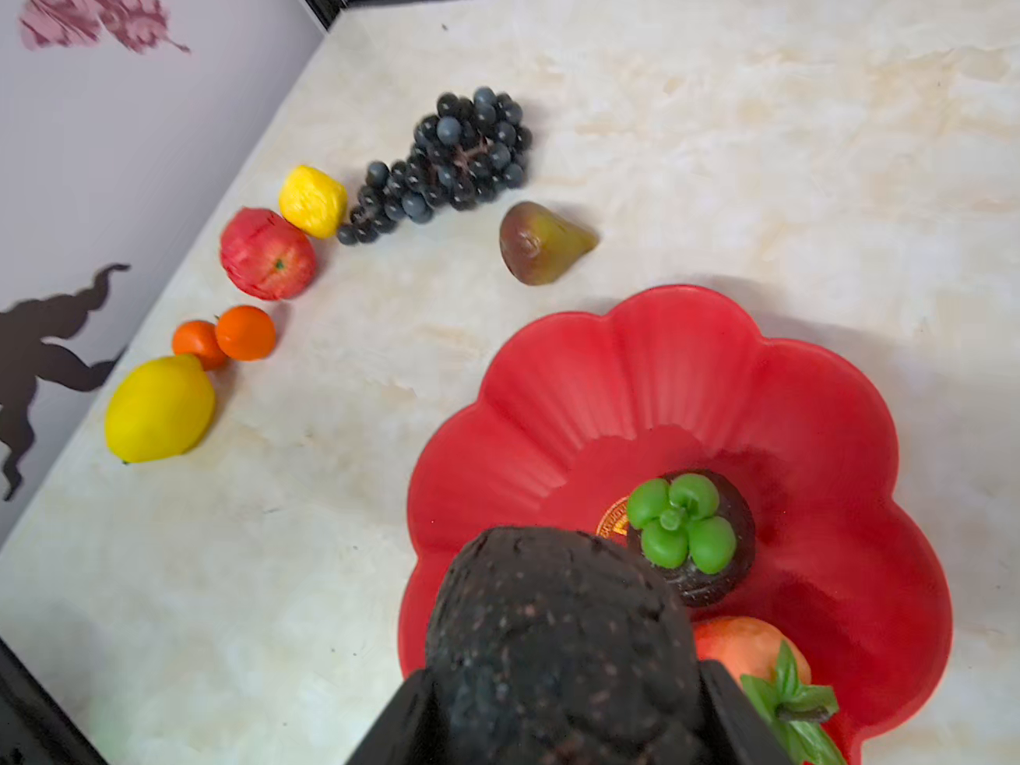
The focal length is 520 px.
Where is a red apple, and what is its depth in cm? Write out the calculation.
Pixel: (268, 258)
Endpoints: (242, 290), (289, 223)
Size in the image = √((289 - 242)² + (290 - 223)²) = 82 px
Physical size ≈ 6.5 cm
Distance = focal length · physical size / size in the image = 520 · 6.5 / 82 = 41.2 cm
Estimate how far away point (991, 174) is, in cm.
30.4
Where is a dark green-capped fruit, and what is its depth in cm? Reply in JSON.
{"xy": [693, 534], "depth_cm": 23.0}
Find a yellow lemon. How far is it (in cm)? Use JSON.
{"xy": [159, 414], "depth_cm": 41.2}
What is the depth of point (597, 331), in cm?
30.2
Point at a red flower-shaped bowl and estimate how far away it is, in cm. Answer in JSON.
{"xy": [641, 391], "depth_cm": 31.1}
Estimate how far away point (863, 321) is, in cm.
29.9
